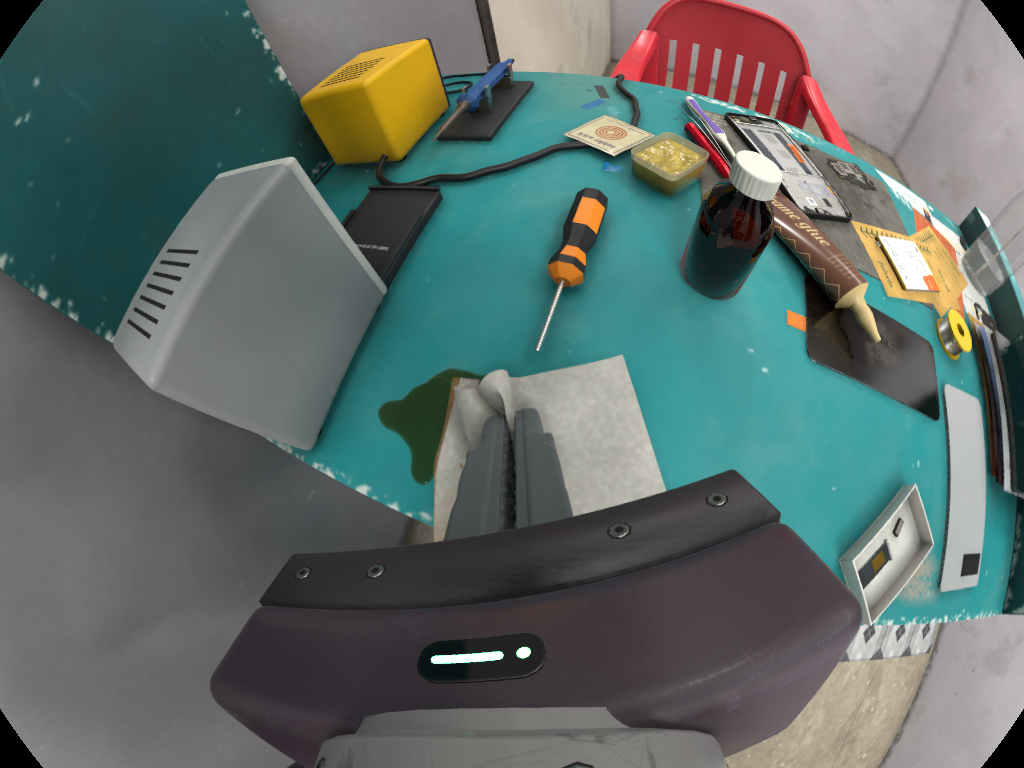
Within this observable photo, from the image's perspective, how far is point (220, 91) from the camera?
0.552 feet

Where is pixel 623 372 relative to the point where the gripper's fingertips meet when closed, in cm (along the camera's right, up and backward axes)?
(5.9, 3.1, -1.0)

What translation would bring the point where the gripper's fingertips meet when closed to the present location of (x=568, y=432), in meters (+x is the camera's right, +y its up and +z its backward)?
(0.028, 0.000, -0.004)

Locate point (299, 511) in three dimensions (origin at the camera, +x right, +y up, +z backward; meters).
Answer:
(-0.339, -0.203, -0.491)

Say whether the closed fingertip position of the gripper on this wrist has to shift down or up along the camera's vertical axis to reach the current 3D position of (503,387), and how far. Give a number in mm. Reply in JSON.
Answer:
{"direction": "up", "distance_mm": 23}

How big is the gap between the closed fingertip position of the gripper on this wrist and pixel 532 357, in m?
0.047

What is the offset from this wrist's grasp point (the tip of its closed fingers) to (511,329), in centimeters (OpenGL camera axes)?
(-0.2, 5.7, -3.1)

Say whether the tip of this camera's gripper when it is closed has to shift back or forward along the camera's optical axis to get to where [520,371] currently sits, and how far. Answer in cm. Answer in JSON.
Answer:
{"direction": "forward", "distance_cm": 2.1}

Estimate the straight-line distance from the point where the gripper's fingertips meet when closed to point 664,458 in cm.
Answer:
7.9

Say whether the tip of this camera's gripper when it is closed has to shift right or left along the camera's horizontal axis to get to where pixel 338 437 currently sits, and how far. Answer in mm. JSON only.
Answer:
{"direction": "left", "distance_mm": 109}

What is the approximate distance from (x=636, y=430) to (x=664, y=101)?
14.54 inches

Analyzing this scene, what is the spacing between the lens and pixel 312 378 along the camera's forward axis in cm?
18.5

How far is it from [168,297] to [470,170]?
25.3 centimetres

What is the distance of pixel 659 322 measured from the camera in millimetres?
203

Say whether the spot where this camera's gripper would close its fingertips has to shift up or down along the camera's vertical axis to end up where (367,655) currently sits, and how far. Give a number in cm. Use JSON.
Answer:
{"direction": "down", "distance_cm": 1.8}

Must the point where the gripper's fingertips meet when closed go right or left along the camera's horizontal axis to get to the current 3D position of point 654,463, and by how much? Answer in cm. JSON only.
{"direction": "right", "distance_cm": 7.1}

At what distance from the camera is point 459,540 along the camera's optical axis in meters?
0.072

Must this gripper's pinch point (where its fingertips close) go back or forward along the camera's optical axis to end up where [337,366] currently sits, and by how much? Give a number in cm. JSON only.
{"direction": "forward", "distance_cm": 2.0}

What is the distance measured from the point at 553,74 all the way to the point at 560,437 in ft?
1.451

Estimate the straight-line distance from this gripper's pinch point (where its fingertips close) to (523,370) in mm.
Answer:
39
